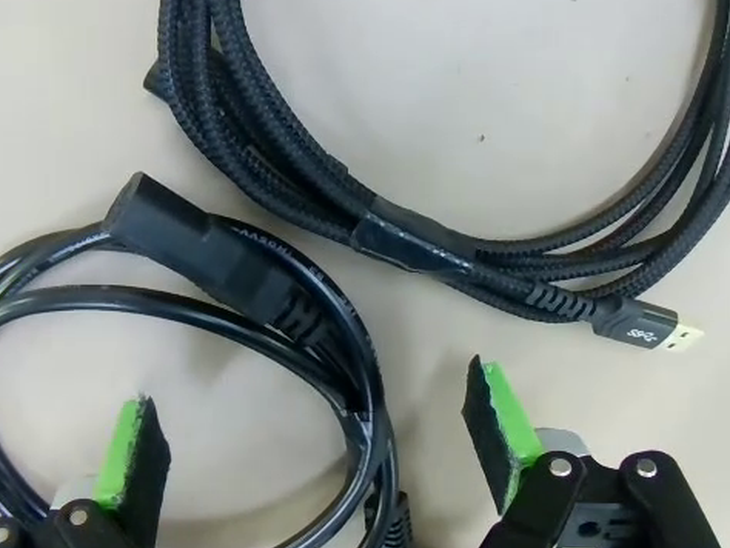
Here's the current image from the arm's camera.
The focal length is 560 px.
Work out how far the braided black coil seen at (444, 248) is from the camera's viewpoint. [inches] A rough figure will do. 5 in
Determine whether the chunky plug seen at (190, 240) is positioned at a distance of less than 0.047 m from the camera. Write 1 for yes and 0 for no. 0
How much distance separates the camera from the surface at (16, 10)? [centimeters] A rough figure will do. 12 cm
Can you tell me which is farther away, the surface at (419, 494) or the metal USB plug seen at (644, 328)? the surface at (419, 494)
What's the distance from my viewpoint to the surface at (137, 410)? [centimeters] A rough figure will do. 12 cm
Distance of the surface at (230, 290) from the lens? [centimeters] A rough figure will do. 12 cm
